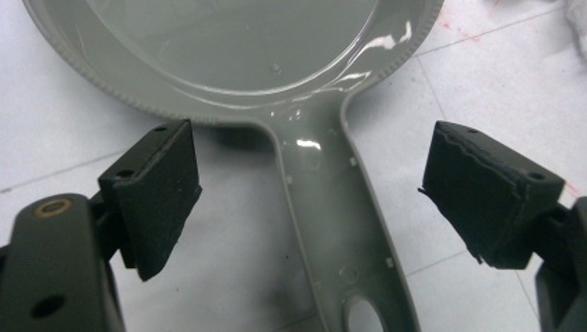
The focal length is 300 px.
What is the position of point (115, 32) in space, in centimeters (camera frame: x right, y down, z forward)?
(-7.8, -5.8, 13.0)

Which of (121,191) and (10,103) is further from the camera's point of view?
(10,103)

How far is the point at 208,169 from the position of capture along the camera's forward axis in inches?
5.17

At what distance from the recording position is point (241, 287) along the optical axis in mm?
124

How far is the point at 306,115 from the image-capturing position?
0.11m

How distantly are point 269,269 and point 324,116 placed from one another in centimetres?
6.7

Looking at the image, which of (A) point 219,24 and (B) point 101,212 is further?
(A) point 219,24

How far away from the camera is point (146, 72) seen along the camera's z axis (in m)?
0.12

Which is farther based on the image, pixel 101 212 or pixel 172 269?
pixel 172 269

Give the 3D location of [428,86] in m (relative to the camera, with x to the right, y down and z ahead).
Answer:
(0.064, -0.038, 0.141)

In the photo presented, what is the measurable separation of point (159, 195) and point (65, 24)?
0.10 m

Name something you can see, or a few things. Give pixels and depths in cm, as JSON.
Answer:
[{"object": "dustpan", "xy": [326, 187], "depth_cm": 9.3}]

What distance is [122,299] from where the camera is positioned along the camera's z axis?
121 mm

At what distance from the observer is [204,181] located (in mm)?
131

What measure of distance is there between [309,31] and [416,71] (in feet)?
0.18

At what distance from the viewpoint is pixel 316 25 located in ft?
0.47

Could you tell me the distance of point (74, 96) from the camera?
0.13 m

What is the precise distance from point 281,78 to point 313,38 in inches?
1.00
